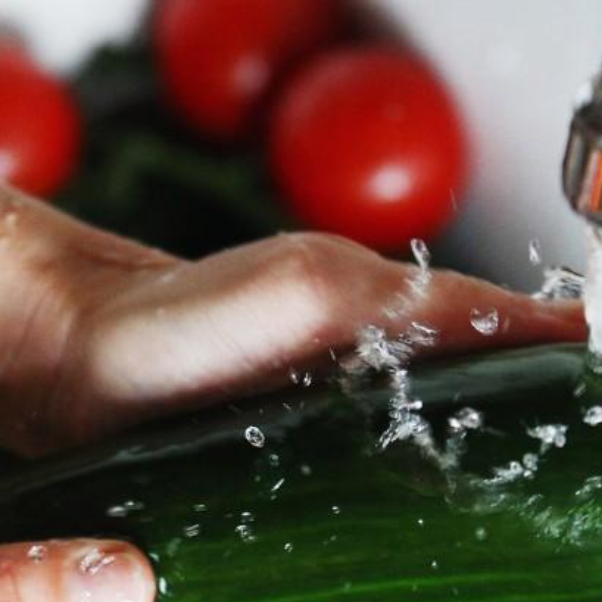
Query: What distance separates the red tomato at (368, 147) from the camera in centimetres?
Result: 73.0cm.
Query: Is the camera more than 60cm away from the green vegetable at (417, 517)? Answer yes or no.
Result: No.
Query: please estimate depth for the point at (467, 549)
[centimetres]
Result: 49.0cm.
Query: what is distance of the point at (122, 348) to the camera
[centimetres]
Result: 57.1cm.
Query: Identify whichever of the point at (402, 40) and the point at (271, 340) lies farther from the camera.
Result: The point at (402, 40).
Query: Straight-line distance, the red tomato at (368, 147) to the green vegetable at (417, 517) in centimetres?
Result: 26.0cm.
Query: need distance the point at (467, 549) to the point at (402, 40)
[centimetres]
Result: 30.1cm.
